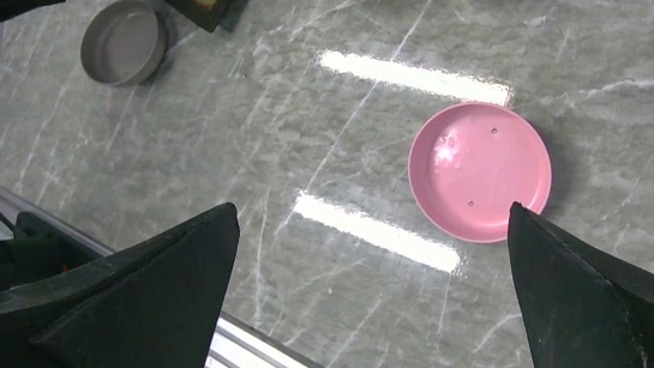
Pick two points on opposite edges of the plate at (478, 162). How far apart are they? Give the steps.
Physical span ≈ 11.0 cm
Edge pixels: (424, 212), (533, 128)
Span in the image = sqrt((533 - 424)^2 + (212 - 128)^2) = 138 px
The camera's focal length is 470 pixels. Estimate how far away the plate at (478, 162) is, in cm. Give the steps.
Distance from the camera = focal length * physical span / span in the image = 470 * 11.0 / 138 = 37.5 cm
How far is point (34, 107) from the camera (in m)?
0.69
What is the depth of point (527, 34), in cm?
38.3
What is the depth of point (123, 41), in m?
0.59
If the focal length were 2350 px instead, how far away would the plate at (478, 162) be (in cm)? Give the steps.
Distance from the camera = focal length * physical span / span in the image = 2350 * 11.0 / 138 = 187.3 cm
